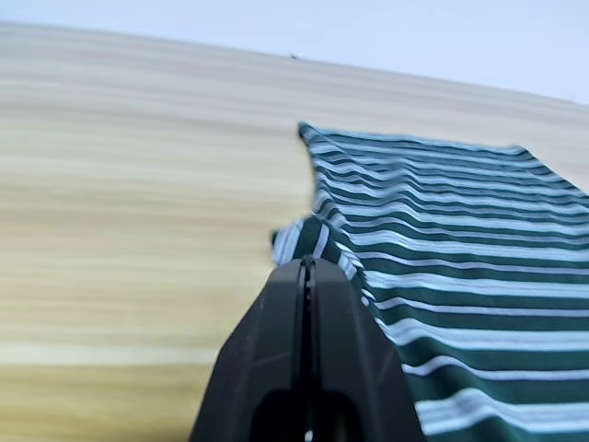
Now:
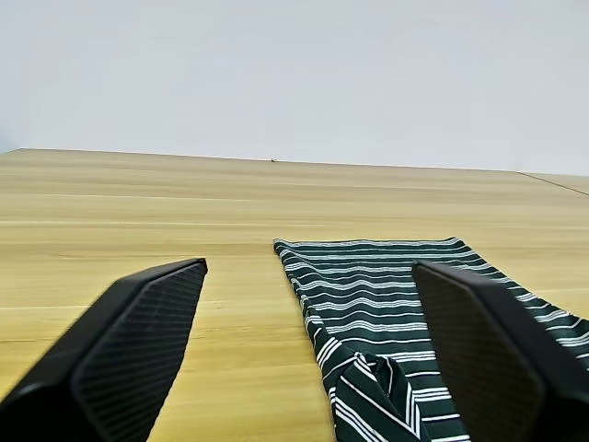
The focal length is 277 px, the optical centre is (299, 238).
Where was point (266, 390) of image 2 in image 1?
hidden
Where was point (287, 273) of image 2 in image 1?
[313, 156]
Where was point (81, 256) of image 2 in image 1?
[68, 114]
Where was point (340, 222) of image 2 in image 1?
[379, 119]
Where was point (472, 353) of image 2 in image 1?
on the gripper
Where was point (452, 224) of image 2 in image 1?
[512, 136]
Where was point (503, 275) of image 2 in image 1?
[578, 189]
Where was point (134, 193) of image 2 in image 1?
[136, 67]
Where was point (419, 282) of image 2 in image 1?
on the gripper
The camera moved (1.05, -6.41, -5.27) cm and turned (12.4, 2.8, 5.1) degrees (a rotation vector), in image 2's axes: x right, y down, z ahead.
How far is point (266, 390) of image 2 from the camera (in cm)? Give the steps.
Same point in image 1: hidden, so can't triangulate
Depth by eye ≈ 21.6 cm
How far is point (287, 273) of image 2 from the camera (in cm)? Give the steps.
Same point in image 1: (313, 156)
Lens distortion: small
With the camera's turn undone = (313, 156) rotated by (-12.4, -2.8, -5.1) degrees = (295, 218)
Shift in y = 218 - 273 = -55 px
Pixels from centre = 218 - 238 = -20 px
Depth = (focal length * move down - pixels from centre * move ahead) / shift = (277 * (-6.41) - (-20) * (-5.27)) / (-55) = (-1775.57 - 105.4) / (-55) = -1880.97 / (-55) = 34.2 cm
